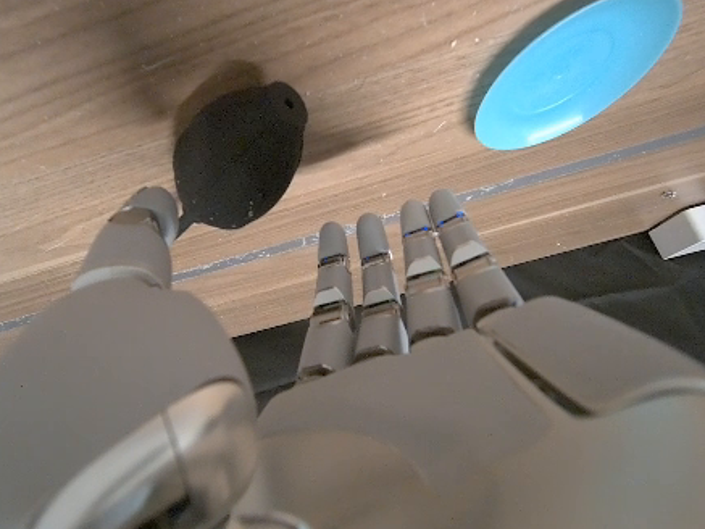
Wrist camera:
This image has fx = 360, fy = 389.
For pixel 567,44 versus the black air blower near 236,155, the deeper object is pixel 567,44.
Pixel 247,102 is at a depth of 139 millimeters.
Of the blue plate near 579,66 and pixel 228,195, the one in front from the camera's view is pixel 228,195.
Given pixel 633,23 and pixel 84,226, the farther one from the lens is pixel 84,226.
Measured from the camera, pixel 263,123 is 139 millimeters away.
